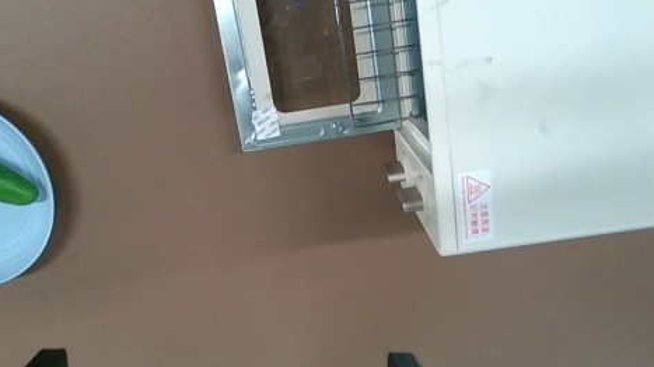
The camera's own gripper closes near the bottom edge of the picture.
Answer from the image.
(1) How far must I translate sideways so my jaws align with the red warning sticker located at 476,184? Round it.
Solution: About 15 centimetres right.
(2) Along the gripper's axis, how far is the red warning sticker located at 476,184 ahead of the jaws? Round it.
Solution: About 23 centimetres along the axis.
